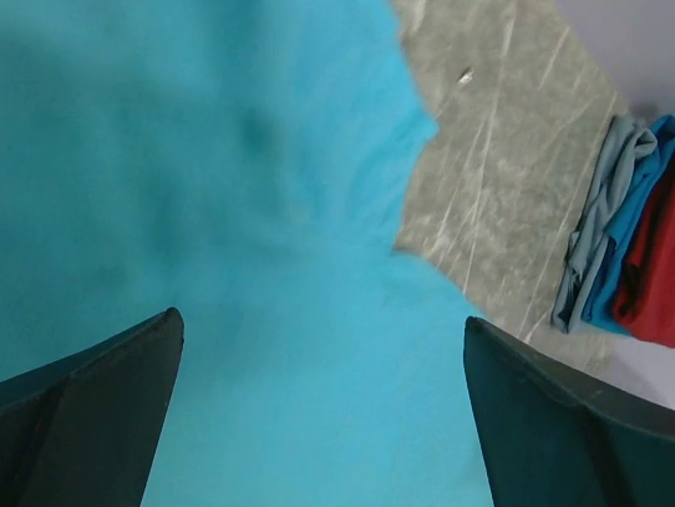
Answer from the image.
measured depth of the point at (x=197, y=204): 20.5cm.
nearer item, the point at (x=263, y=440) vs the point at (x=206, y=158): The point at (x=206, y=158).
the point at (x=517, y=346) camera range: 11.3cm.
viewer distance to the point at (x=658, y=279): 49.3cm.
